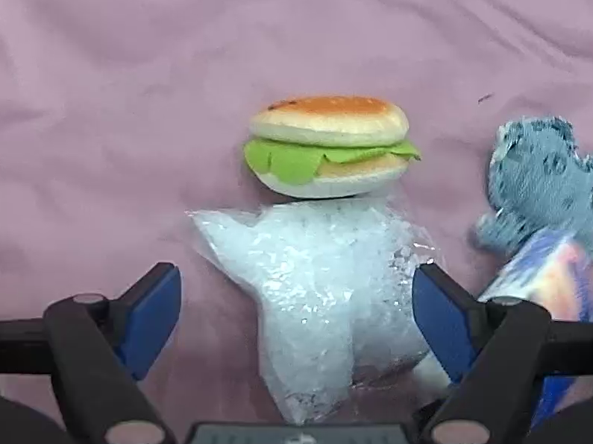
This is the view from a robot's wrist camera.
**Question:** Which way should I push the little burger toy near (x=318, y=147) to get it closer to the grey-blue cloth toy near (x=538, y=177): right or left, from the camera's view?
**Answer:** right

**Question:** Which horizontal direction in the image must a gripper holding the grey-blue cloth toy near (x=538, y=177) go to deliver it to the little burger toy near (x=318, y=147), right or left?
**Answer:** left

